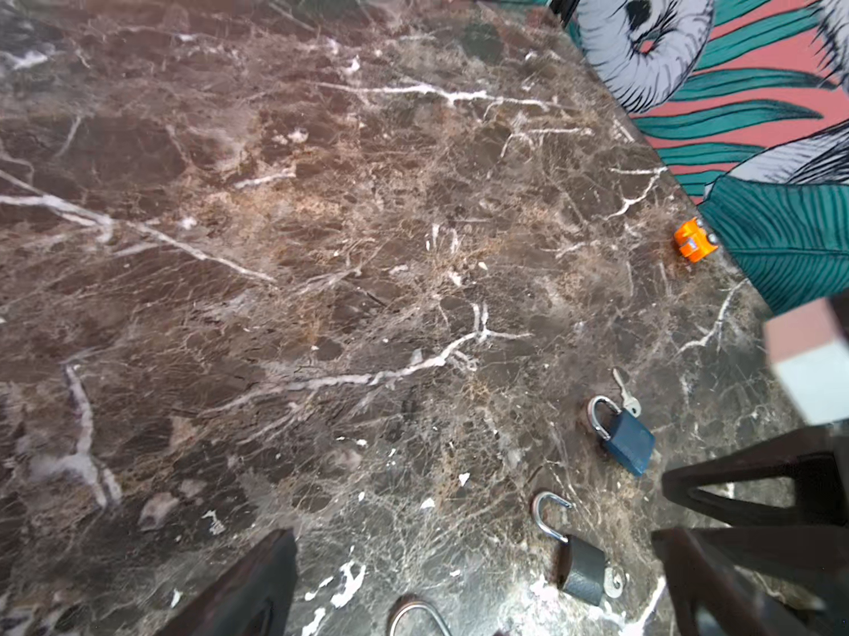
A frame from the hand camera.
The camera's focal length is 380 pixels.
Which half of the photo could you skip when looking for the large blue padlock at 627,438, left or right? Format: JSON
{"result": "left"}
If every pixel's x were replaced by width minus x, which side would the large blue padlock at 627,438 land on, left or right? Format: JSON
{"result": "left"}
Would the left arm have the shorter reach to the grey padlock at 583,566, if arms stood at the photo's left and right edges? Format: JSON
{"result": "no"}
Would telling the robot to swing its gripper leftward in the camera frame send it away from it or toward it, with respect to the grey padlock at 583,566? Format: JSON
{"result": "away from it"}
